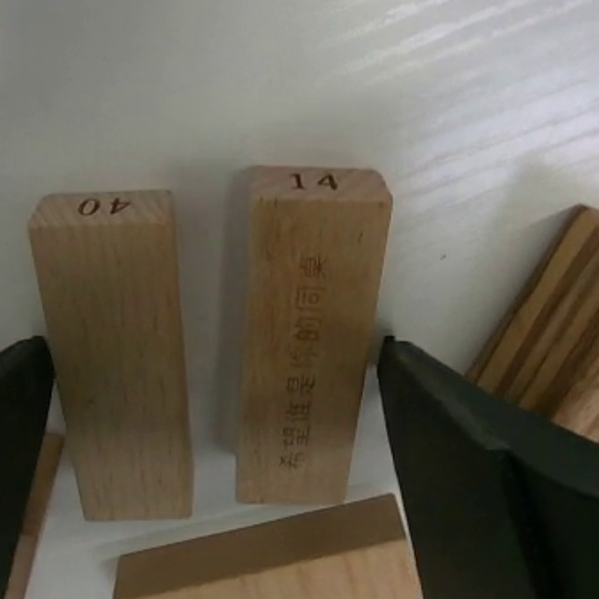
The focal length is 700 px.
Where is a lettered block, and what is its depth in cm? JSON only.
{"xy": [103, 247], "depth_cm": 12.5}
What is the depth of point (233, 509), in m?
0.17
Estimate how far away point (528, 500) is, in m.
0.07
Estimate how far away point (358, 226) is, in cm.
12.3
